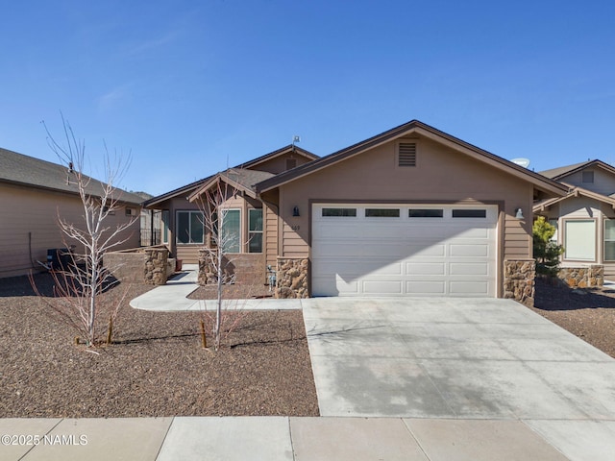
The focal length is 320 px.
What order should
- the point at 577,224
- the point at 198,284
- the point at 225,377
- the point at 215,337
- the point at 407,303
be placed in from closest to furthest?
1. the point at 225,377
2. the point at 215,337
3. the point at 407,303
4. the point at 198,284
5. the point at 577,224

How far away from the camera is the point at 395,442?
3074 mm

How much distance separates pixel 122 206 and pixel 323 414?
18133 mm

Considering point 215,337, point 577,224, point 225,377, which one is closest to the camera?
point 225,377

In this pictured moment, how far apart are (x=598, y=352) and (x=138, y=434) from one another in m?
6.95

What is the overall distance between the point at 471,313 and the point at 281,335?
4.54m

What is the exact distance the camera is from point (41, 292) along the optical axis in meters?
9.14

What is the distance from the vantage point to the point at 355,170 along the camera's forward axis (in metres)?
8.47

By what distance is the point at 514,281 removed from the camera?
27.5ft

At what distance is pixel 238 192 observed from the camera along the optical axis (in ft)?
38.7

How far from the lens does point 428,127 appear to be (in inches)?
316

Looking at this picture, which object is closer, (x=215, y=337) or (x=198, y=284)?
(x=215, y=337)

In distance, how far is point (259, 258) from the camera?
1052 centimetres

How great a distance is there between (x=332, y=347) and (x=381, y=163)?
5100 millimetres

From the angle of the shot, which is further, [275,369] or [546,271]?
[546,271]

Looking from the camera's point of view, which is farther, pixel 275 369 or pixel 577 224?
pixel 577 224

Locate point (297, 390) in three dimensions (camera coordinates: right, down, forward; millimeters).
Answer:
(-126, 1998, 3973)

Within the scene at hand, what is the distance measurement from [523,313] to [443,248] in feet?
7.54

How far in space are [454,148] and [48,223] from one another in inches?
629

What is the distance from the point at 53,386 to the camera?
3869 millimetres

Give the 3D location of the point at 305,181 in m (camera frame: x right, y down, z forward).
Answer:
(-0.06, -1.32, 8.49)

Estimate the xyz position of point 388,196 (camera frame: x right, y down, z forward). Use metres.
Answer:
(2.16, -0.91, 8.45)

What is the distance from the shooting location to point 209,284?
33.9 feet
